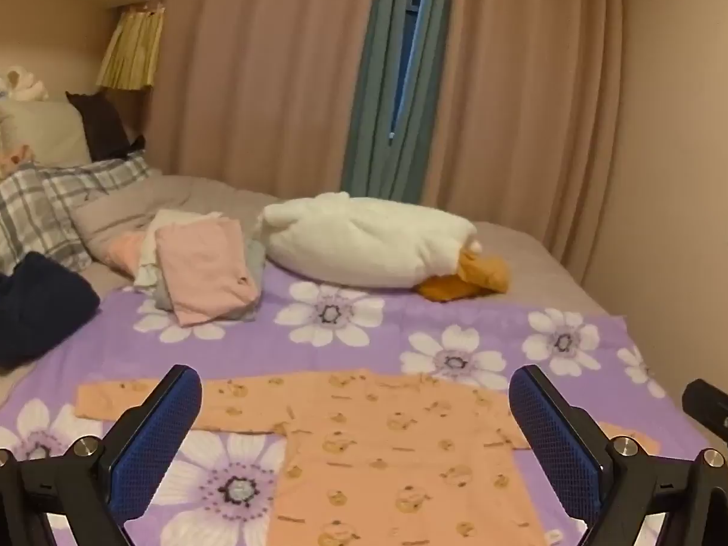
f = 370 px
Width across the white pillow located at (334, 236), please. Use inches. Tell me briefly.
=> Best guess: 8.1 in.
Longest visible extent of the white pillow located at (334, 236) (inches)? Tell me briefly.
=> 18.3 in, roughly.
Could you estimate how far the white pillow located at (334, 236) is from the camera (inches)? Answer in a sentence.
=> The camera is 31.4 in from the white pillow located at (334, 236).
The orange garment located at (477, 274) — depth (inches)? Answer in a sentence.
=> The orange garment located at (477, 274) sits about 32.7 in away.
